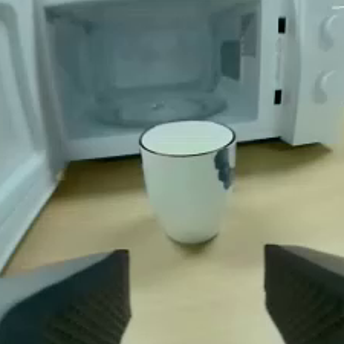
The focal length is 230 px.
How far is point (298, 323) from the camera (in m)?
0.062
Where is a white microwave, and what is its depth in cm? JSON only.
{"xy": [172, 66], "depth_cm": 55.6}
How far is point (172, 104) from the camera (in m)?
0.498
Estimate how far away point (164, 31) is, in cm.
52.1
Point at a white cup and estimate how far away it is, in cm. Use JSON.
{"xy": [187, 179], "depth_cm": 18.4}
